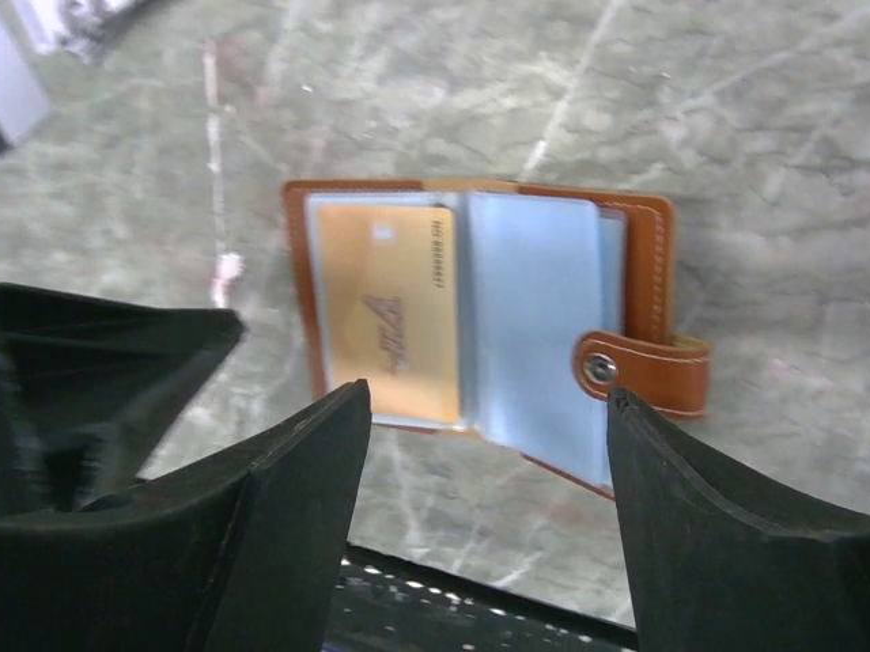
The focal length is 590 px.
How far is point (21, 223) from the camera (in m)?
0.282
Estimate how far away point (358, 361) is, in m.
0.237
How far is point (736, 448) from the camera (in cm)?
21.9
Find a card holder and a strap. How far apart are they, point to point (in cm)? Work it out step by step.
Card holder: pixel (553, 336), depth ≈ 19.7 cm
Strap: pixel (658, 370), depth ≈ 16.7 cm
Offset across the image ≈ 2.9 cm
Depth offset = 19.7 - 16.7 = 3.0 cm
Straight-line distance = √(offset across the image² + depth offset²) = √(2.9² + 3.0²) = 4.2 cm
